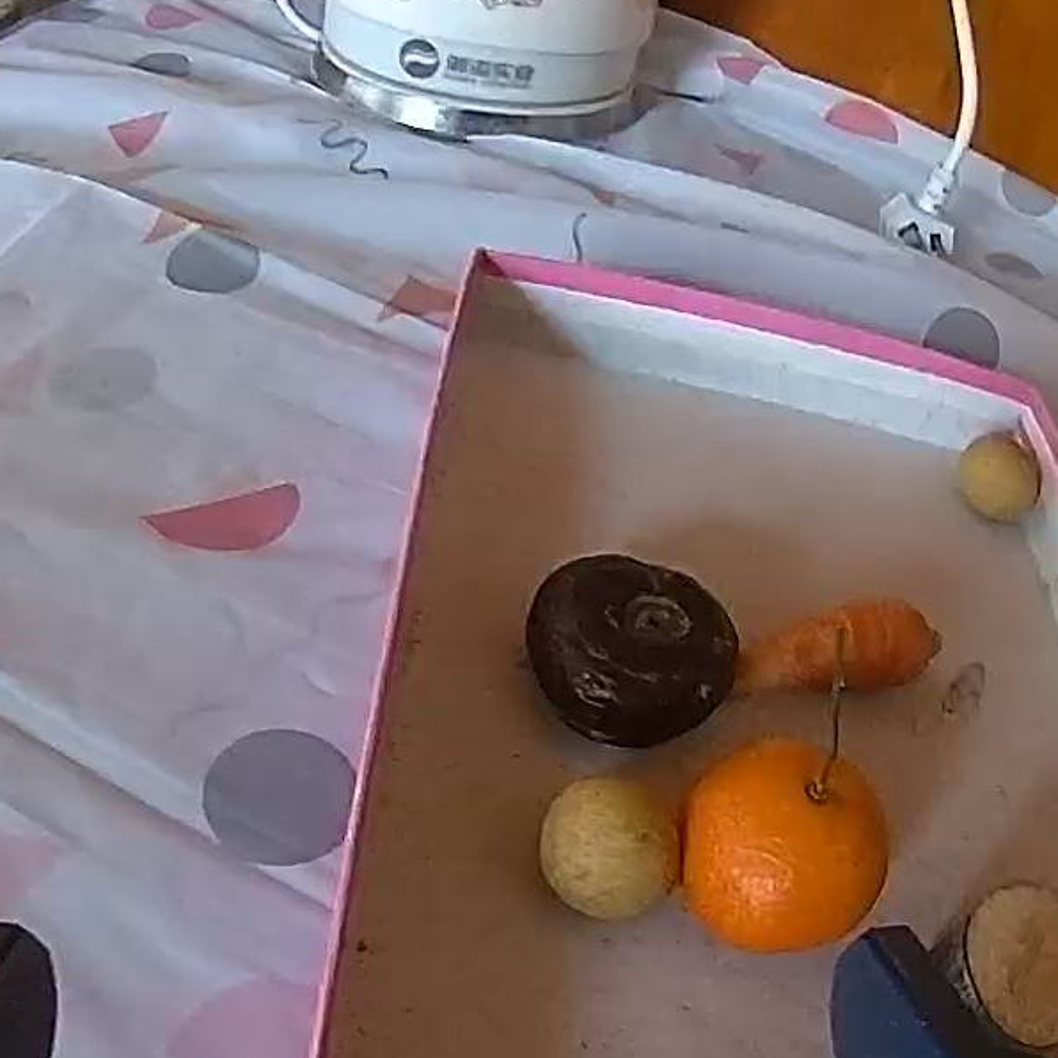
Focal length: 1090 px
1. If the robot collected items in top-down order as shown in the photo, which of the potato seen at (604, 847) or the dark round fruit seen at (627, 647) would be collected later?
the potato
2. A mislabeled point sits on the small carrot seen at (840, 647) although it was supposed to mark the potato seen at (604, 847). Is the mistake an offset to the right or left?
right
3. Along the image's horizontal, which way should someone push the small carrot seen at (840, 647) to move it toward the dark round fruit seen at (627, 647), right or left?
left
